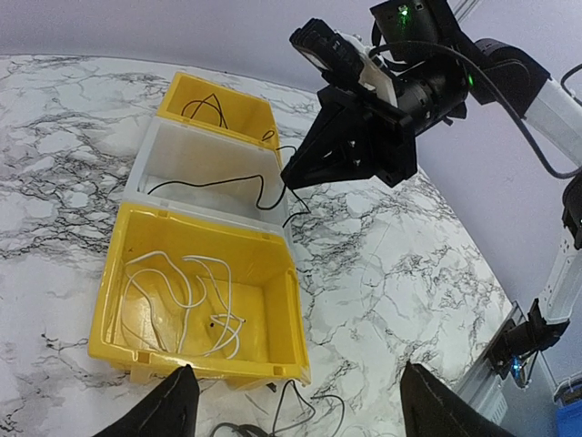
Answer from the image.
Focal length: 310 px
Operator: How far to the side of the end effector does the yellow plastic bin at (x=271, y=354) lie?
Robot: 2.5 centimetres to the left, more or less.
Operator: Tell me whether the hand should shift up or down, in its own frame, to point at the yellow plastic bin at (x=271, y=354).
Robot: Move the gripper down.
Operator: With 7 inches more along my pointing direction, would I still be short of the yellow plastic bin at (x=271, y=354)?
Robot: no
